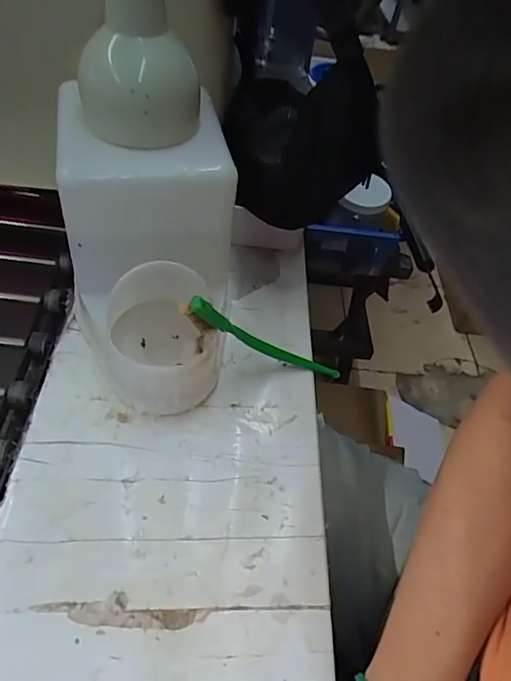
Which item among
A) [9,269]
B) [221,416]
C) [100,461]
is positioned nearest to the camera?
[100,461]

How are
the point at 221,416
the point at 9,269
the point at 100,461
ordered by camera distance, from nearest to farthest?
the point at 100,461
the point at 221,416
the point at 9,269

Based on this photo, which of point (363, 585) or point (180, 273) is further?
point (363, 585)

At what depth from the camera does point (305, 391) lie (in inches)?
17.50

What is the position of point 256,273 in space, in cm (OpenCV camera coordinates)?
(0.1, -7.1, 52.6)

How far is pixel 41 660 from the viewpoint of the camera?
292 mm

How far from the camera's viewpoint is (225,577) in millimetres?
335

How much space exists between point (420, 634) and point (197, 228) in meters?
0.312

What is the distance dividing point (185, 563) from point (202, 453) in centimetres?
8.3

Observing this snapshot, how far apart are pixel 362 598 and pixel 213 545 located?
171mm

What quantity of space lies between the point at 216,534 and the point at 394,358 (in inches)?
52.40

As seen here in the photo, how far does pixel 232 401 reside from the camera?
1.386ft

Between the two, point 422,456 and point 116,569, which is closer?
point 116,569

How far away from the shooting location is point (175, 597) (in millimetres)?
324

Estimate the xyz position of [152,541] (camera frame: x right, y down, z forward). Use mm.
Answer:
(-72, 141, 344)

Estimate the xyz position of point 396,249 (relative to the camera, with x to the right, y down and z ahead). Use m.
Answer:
(0.253, -0.163, 0.885)

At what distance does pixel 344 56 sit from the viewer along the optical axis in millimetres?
407

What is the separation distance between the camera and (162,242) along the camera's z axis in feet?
1.297

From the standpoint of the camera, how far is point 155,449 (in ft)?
1.271

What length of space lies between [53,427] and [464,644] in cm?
31.6

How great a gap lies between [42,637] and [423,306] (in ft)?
5.003

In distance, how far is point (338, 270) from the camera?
3.055 ft

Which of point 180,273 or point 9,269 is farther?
point 9,269
